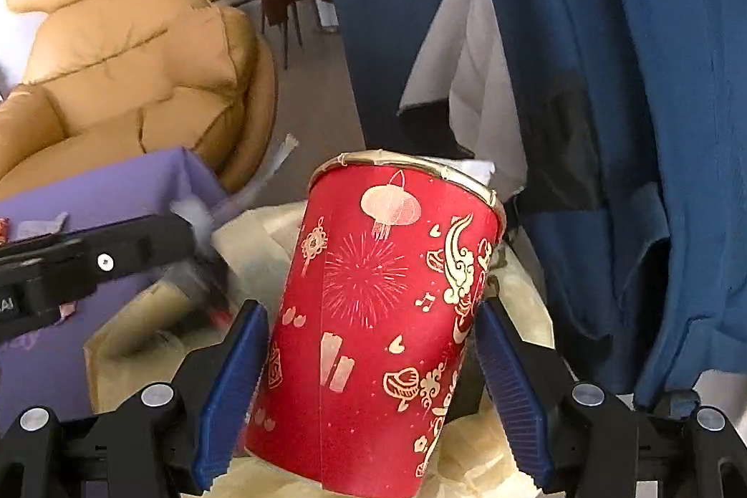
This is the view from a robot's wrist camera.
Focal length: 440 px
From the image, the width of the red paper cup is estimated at 5 centimetres.
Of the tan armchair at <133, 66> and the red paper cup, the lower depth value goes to the red paper cup.
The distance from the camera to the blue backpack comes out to 16 centimetres.
